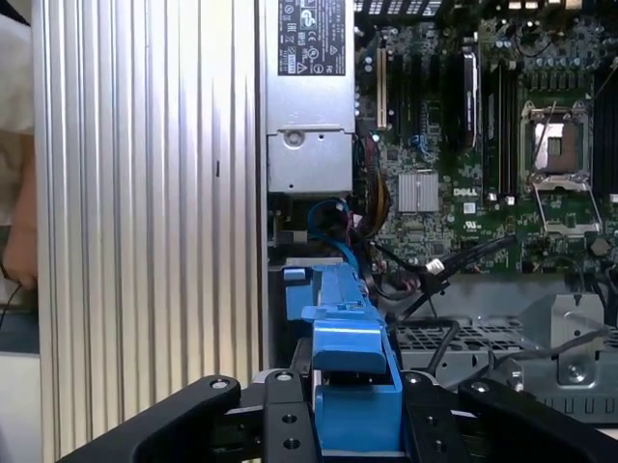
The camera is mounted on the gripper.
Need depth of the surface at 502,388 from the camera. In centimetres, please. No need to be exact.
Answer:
Somewhere near 11 cm.
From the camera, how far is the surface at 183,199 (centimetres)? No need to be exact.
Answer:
45 cm from the camera.
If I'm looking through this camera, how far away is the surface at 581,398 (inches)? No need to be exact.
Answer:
Maybe 14 in.
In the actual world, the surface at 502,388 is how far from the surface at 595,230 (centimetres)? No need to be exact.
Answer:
Roughly 41 cm in a straight line.
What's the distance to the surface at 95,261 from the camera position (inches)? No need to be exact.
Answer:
It's roughly 18 in from the lens.
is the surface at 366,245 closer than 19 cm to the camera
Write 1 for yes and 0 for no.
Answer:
0
